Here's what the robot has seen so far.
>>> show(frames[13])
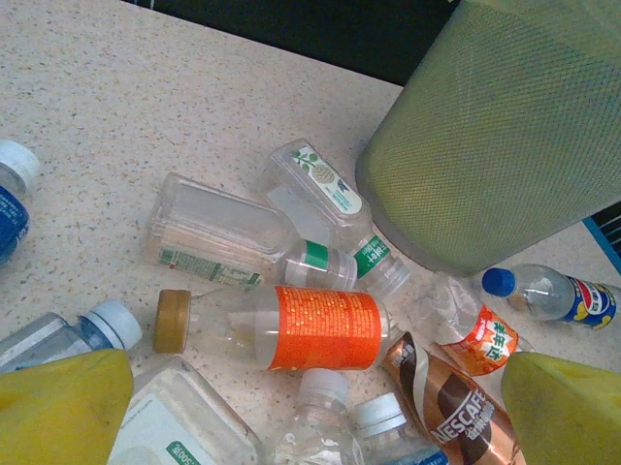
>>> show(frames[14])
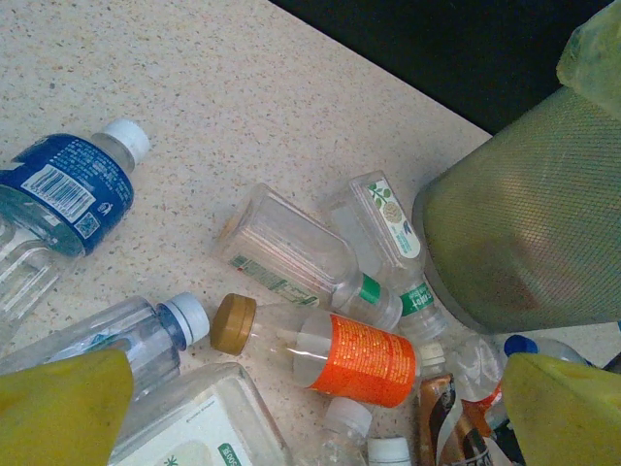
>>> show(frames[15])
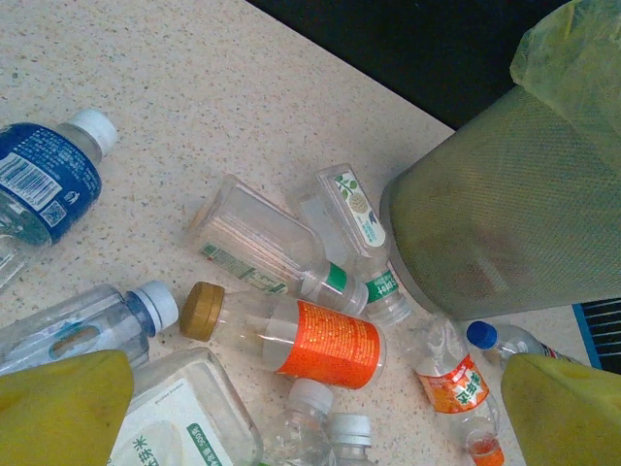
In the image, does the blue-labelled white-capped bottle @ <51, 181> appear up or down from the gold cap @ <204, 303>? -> up
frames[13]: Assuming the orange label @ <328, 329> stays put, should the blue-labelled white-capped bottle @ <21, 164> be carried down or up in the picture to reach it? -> down
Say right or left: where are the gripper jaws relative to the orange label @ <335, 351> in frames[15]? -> left
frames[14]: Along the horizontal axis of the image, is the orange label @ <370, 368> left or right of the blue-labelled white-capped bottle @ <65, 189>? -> right
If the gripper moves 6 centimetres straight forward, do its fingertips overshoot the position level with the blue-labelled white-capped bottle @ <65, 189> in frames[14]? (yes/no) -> no
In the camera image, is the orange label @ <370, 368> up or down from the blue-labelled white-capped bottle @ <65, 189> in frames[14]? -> down
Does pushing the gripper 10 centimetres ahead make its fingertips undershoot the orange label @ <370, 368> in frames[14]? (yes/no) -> yes
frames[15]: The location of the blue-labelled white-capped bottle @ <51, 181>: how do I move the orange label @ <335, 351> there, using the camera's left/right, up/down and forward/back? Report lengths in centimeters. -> left 16.3 centimetres, then up 11.7 centimetres, then back 7.2 centimetres
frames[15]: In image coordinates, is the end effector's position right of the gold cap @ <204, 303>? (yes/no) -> yes
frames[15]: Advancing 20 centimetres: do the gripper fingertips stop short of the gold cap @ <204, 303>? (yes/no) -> no
